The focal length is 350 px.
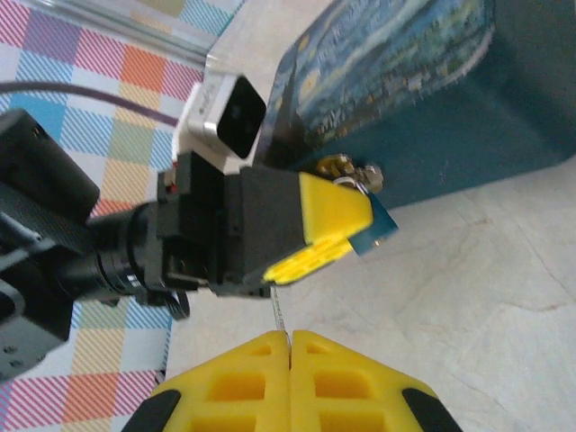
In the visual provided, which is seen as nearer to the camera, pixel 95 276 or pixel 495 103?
pixel 495 103

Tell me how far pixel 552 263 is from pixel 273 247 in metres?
0.13

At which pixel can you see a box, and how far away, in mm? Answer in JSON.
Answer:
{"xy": [432, 108], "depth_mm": 134}

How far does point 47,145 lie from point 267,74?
0.36 m

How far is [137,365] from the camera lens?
0.74m

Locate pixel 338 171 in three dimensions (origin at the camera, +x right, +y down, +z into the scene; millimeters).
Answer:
(28, -23, 181)

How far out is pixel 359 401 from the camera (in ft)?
0.20

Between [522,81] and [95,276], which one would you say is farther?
[95,276]

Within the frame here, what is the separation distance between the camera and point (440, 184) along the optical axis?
19.3cm

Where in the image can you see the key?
(280, 315)

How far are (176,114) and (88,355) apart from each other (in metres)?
0.55

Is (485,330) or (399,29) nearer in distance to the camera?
(399,29)

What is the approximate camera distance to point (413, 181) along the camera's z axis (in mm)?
192

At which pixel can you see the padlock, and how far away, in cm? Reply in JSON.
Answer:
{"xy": [382, 227], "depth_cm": 17.5}

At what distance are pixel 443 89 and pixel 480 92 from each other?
0.01 metres

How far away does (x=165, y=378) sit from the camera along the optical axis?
2.319 ft

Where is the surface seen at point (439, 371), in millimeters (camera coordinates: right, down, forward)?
(93, 92, 209)

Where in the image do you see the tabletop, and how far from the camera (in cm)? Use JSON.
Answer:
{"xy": [468, 297], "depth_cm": 20.1}

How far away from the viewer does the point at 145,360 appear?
2.451 feet

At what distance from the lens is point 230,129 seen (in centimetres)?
20.7

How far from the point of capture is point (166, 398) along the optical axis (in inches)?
2.43
